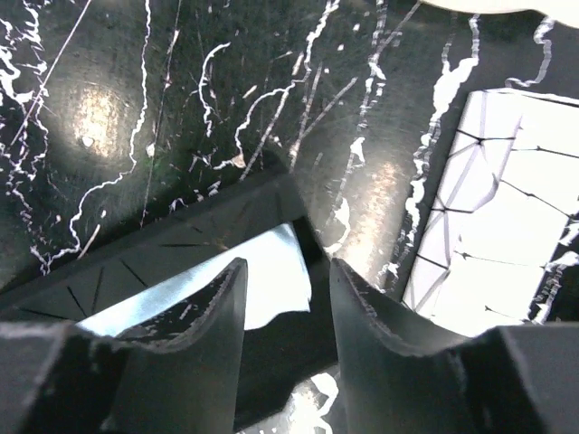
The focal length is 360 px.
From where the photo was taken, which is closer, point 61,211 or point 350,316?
point 350,316

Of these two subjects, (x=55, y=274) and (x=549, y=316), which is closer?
(x=55, y=274)

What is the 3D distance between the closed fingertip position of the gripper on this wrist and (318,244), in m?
0.037

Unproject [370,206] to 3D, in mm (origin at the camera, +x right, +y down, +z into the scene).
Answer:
(40, -7, 185)

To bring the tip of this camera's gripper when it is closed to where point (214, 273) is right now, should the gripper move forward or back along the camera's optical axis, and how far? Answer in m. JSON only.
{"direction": "forward", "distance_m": 0.029}

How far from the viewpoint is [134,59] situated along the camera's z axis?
0.481 feet

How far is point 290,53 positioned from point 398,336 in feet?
0.423

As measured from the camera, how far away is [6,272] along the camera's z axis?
0.170 m

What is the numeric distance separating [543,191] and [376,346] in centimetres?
12.6

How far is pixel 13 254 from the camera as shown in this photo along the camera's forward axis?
0.167 meters

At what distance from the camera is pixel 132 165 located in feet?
0.528

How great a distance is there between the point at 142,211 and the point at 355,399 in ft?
0.409

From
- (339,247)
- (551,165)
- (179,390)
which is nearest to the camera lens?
(179,390)

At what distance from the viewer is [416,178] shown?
183 mm

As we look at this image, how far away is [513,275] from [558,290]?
0.282 feet

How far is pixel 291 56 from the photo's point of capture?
15.5 centimetres

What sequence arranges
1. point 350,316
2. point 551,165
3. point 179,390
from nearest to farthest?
point 179,390, point 350,316, point 551,165

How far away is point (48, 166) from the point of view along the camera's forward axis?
156 mm

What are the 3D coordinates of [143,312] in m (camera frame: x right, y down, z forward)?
(-0.076, 0.046, 0.179)

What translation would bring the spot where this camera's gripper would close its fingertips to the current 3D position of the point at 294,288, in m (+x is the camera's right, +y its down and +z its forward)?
(0.002, 0.017, 0.039)

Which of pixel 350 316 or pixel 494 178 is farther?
pixel 494 178

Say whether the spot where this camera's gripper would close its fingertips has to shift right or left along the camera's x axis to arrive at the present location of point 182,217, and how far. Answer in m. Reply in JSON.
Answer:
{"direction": "left", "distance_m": 0.050}

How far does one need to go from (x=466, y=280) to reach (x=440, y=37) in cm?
11.3

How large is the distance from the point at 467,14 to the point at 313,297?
0.505 ft

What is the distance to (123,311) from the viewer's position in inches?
6.94

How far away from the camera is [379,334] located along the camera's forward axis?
0.259 ft

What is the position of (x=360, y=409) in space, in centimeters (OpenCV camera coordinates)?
(1.9, 5.4, 10.0)
